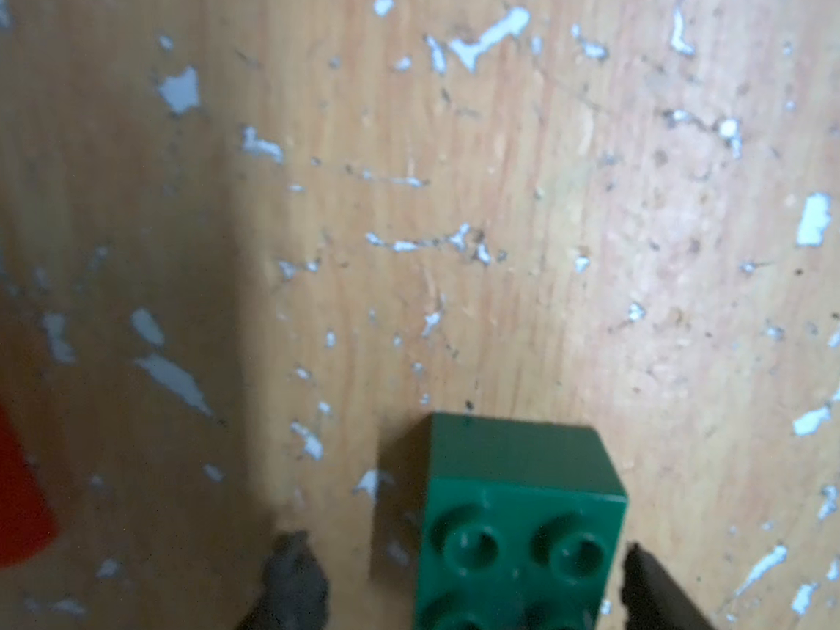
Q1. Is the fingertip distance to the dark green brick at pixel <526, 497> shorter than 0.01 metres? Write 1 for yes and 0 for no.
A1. 0

